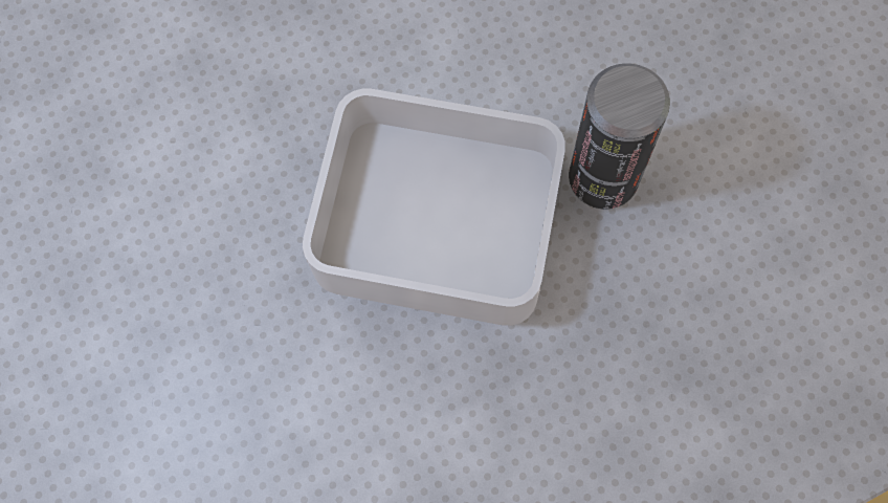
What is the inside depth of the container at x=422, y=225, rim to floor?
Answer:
0.05 m
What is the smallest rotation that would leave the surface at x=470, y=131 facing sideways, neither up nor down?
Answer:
0°
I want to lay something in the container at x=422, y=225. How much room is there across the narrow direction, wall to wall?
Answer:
0.13 m
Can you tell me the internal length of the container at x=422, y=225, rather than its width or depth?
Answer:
0.16 m
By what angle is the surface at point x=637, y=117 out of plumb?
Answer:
90°
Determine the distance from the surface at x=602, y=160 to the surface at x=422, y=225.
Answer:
0.15 m
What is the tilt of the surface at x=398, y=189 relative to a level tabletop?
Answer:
0°
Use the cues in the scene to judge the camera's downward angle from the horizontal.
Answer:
71°
